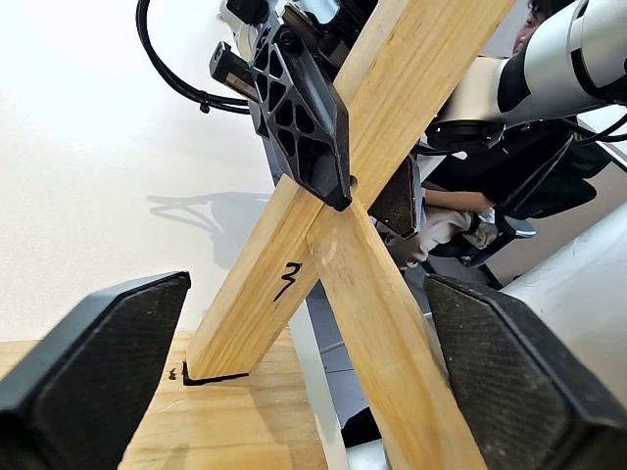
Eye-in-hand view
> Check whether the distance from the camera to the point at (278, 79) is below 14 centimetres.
Yes.
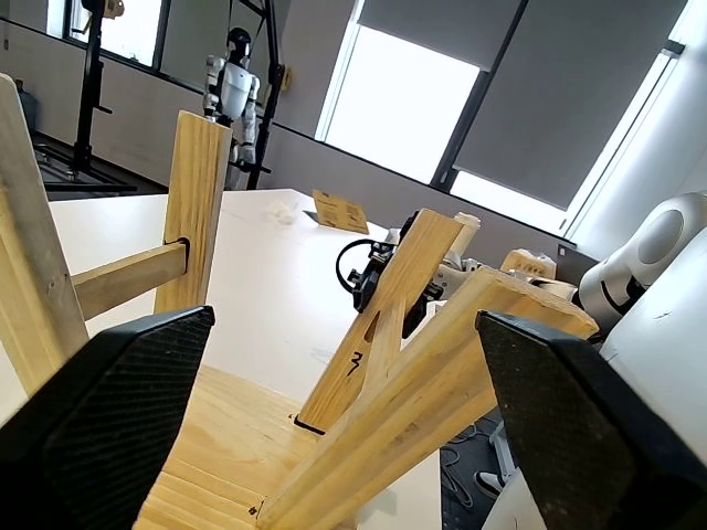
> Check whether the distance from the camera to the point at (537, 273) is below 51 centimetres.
No.
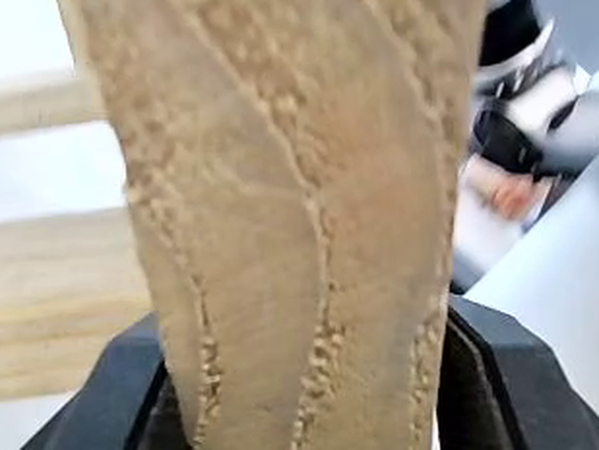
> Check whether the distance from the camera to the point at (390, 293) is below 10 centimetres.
Yes.
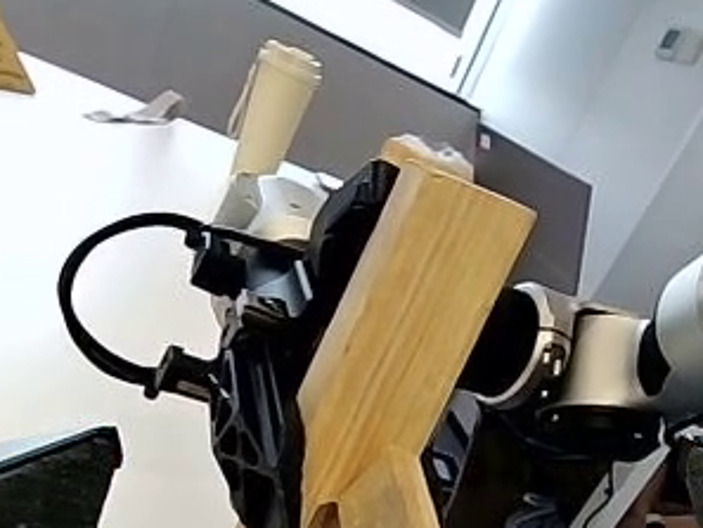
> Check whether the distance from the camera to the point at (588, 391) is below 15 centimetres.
No.
